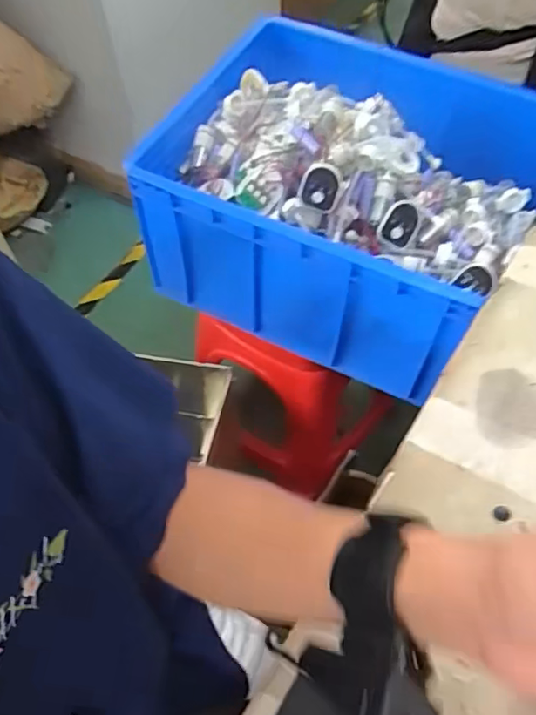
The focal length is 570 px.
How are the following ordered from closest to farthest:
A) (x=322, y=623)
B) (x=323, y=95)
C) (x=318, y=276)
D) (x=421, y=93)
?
1. (x=322, y=623)
2. (x=318, y=276)
3. (x=323, y=95)
4. (x=421, y=93)

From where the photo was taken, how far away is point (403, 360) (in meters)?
0.77

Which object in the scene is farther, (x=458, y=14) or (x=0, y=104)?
(x=0, y=104)

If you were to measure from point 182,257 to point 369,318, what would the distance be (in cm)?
28.9

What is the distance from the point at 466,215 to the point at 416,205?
7.0 cm

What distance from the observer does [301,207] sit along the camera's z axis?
773mm

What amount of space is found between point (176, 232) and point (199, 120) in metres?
0.18

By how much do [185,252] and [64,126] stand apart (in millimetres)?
1142

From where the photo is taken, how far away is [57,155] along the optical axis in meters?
1.88

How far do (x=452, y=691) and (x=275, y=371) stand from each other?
678 millimetres

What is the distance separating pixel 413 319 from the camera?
2.356ft

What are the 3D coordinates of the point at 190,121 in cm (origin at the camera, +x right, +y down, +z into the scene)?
(-11.3, -33.1, 87.9)

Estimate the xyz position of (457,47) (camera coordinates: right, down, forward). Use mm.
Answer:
(299, -482, 1009)

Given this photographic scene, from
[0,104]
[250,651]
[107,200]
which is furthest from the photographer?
[107,200]

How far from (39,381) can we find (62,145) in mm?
1764

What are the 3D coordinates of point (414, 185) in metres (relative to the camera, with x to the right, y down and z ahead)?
(0.199, -0.228, 0.836)

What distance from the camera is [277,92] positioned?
87.0cm

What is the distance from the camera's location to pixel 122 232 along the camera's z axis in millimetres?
1728

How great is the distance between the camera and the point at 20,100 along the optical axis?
1455 mm

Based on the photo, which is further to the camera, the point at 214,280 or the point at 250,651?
the point at 214,280

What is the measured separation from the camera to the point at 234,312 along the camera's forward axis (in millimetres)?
877

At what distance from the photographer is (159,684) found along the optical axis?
1.299 feet
